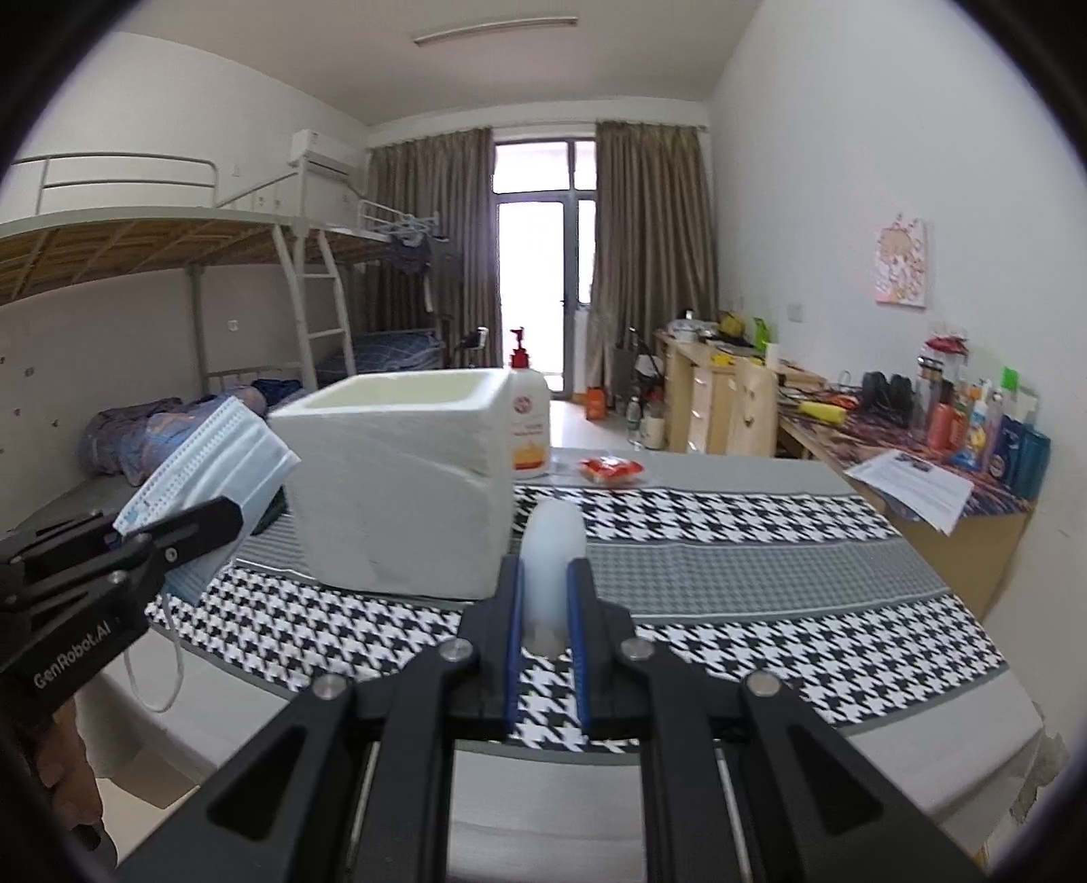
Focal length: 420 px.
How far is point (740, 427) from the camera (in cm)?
113.6
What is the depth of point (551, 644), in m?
0.116
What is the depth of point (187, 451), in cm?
12.6
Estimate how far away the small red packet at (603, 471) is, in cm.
56.0
